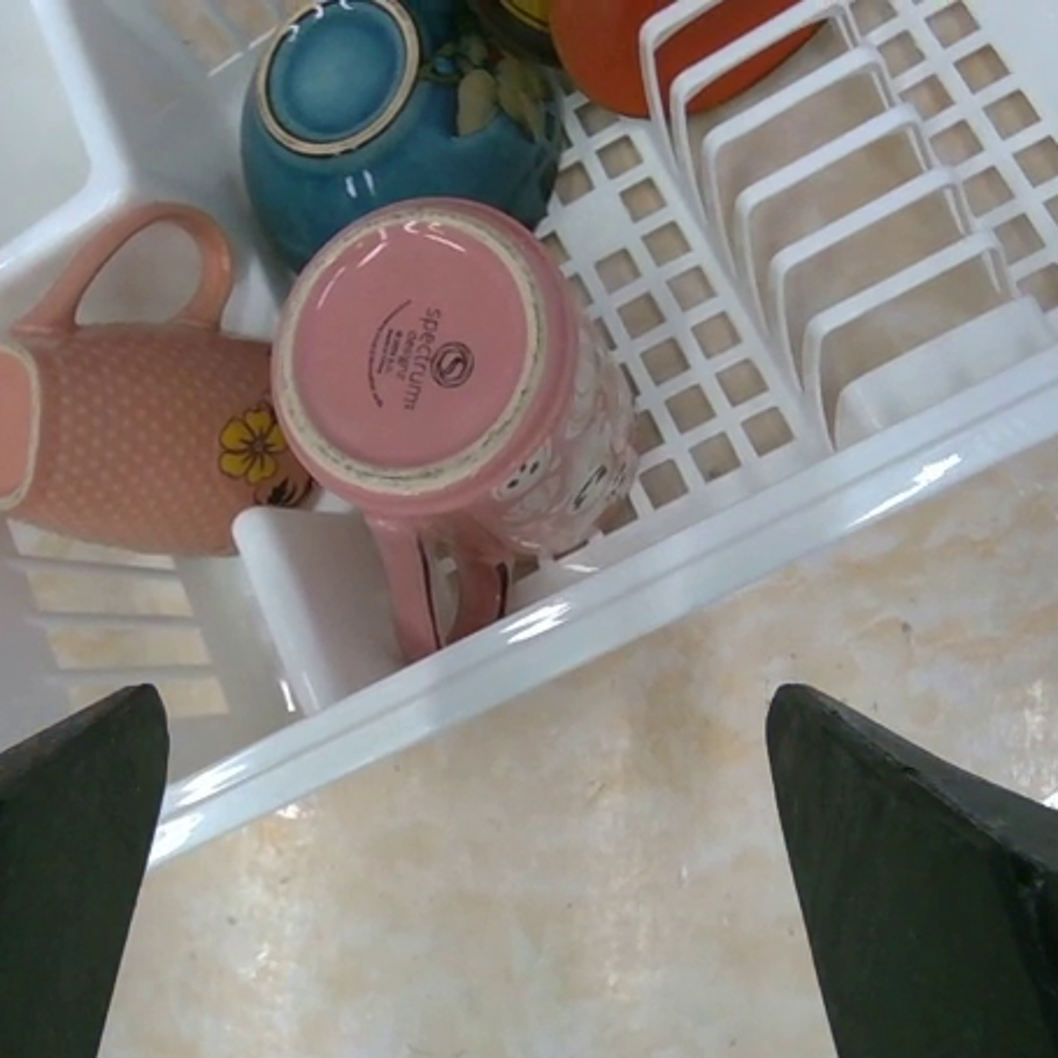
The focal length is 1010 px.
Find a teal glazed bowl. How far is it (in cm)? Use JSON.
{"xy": [401, 115], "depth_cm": 32.7}
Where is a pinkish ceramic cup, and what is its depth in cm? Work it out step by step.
Location: (454, 412)
Opposite edges: (320, 480), (592, 328)
Span in pixels = √((592 - 320)² + (480 - 328)²) = 312 px
Actual span ≈ 8.1 cm
Depth = focal length · actual span / span in pixels = 1010 · 8.1 / 312 = 26.2 cm
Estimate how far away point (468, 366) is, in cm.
25.9
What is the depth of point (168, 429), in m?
0.30
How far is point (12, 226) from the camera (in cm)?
33.7
